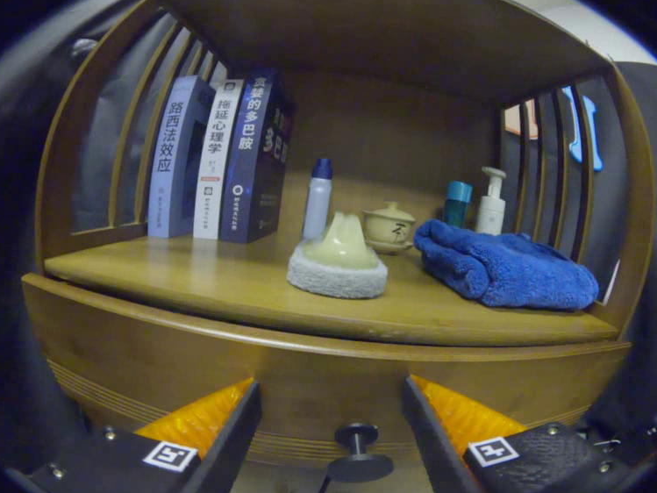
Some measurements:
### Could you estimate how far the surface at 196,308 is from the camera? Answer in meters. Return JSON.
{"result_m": 0.153}

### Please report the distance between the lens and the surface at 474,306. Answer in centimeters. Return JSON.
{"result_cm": 20.5}

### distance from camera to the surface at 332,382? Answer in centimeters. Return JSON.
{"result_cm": 13.3}

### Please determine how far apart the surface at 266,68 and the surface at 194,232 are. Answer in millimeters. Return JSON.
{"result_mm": 271}

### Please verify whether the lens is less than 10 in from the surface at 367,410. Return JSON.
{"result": true}

